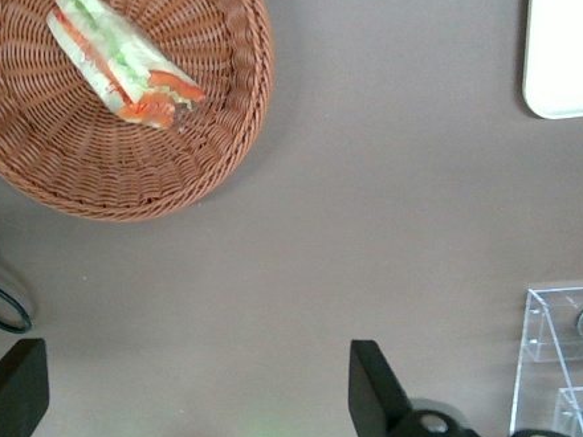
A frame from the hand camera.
Estimate the camera's range to the basket.
[A] 30 cm
[B] 51 cm
[C] 89 cm
[D] 153 cm
B
Estimate the camera's range to the sandwich.
[A] 39 cm
[B] 60 cm
[C] 93 cm
A
Guess the length of the sandwich.
[A] 5 cm
[B] 9 cm
[C] 14 cm
C
